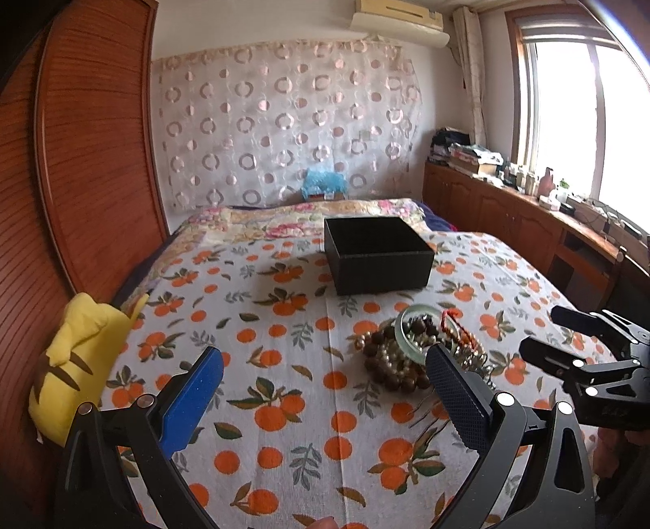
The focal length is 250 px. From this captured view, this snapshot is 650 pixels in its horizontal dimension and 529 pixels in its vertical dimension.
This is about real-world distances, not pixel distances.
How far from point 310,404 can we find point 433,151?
7.916 feet

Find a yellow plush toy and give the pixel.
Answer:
(77, 361)

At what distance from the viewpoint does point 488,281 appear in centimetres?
33.7

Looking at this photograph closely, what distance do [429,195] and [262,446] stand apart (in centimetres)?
240.5

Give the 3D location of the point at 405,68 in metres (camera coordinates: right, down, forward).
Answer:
(0.707, -1.823, 1.531)

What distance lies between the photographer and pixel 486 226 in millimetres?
1447

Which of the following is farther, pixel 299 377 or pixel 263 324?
pixel 263 324

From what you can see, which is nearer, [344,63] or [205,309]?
[205,309]

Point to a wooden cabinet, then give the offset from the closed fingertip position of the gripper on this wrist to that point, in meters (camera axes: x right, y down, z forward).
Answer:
[528,227], offset (1.191, -0.321, 0.947)

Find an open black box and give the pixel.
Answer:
(375, 254)

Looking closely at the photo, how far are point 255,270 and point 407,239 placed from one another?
0.773 ft

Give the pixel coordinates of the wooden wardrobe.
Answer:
(81,162)

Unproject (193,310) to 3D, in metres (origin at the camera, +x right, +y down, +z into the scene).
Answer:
(-0.167, 0.043, 0.287)

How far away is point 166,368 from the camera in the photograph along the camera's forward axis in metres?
0.209

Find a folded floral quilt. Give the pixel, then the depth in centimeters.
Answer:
(308, 219), 131.7 centimeters

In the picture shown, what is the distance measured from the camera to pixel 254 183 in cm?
197.3

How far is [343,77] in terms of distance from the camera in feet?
5.142

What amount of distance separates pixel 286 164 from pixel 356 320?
6.458ft

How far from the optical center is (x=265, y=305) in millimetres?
299

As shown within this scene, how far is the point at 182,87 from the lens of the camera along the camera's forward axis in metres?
1.361

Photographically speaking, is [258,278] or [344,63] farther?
[344,63]

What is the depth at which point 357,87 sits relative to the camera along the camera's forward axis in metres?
1.629
